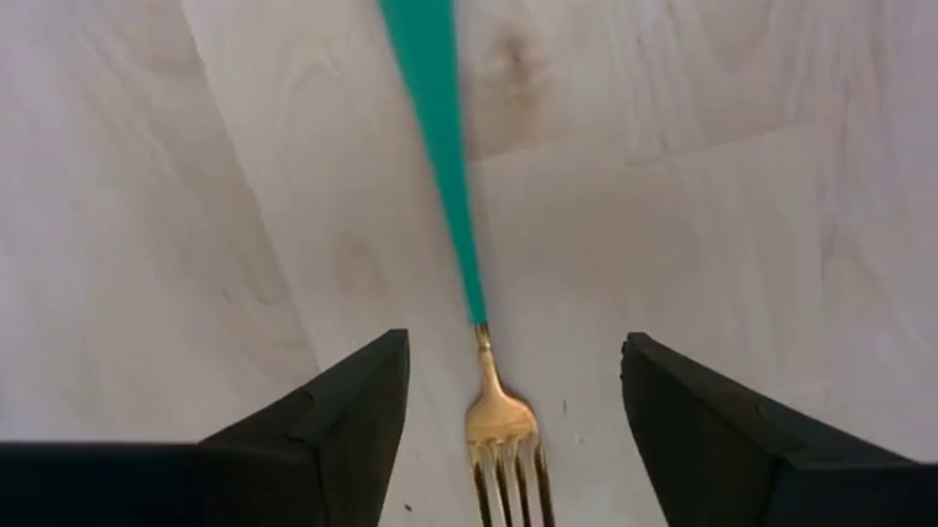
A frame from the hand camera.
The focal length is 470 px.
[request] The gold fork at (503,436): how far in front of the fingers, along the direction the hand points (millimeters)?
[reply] Still 19 millimeters.
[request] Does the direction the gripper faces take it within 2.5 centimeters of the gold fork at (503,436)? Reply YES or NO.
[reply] NO
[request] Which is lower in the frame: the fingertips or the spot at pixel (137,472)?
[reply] In the frame, the spot at pixel (137,472) appears lower than the fingertips.
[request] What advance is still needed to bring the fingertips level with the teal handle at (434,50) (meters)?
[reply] About 0.029 meters.
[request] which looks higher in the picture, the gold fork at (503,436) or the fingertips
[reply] In the picture, the fingertips appear higher than the gold fork at (503,436).
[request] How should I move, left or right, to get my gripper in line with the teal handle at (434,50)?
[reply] Left for the teal handle at (434,50).
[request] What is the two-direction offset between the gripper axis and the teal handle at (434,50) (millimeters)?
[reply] It's 19 millimeters left and 65 millimeters up.
